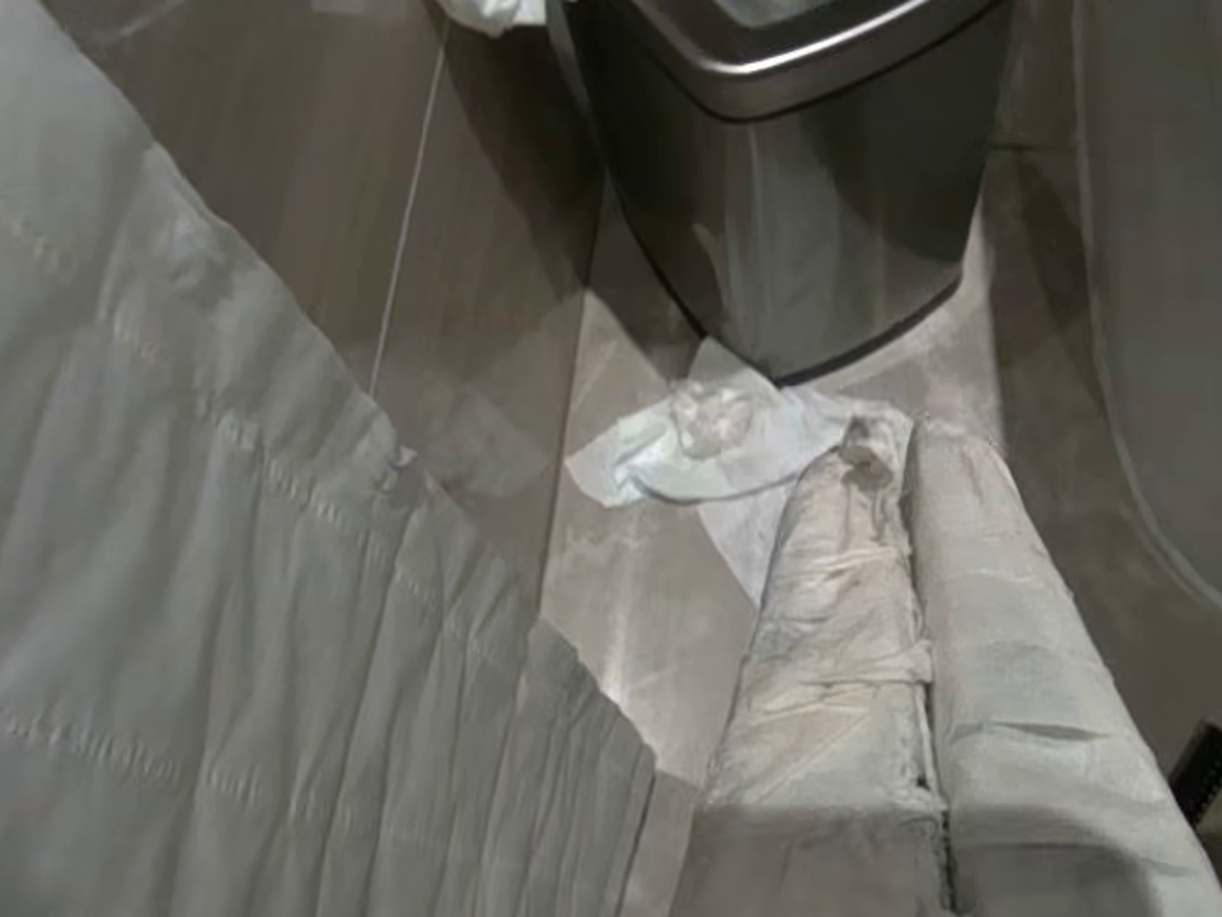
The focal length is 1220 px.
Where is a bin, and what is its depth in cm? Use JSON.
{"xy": [798, 127], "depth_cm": 53.6}
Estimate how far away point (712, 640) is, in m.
0.74
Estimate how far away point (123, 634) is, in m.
0.17
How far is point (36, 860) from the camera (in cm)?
15.4
